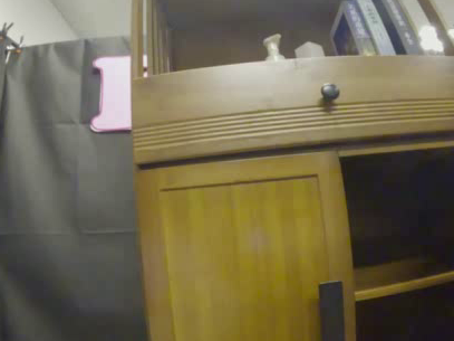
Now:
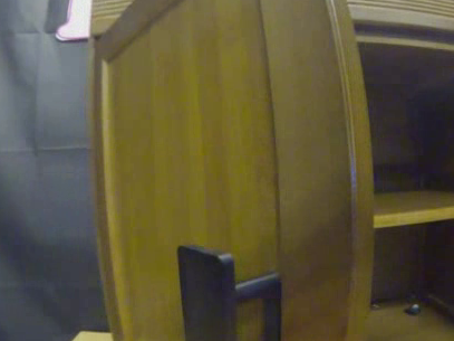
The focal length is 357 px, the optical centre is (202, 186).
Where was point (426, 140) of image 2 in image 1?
[423, 211]
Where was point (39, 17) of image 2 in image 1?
[74, 107]
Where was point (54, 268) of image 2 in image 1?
[95, 334]
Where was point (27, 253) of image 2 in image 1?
[71, 320]
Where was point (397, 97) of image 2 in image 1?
[393, 173]
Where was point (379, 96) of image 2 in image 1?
[375, 175]
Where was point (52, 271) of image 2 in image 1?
[94, 336]
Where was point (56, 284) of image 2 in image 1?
out of view
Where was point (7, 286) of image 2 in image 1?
out of view
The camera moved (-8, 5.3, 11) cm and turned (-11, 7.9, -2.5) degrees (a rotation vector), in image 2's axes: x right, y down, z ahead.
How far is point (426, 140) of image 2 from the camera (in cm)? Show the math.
Same point in image 1: (423, 211)
Lens distortion: too large to triangulate
Estimated depth ≈ 65.1 cm
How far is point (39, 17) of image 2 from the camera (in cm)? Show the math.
Same point in image 1: (74, 107)
Lens distortion: too large to triangulate
Estimated depth ≈ 98.3 cm
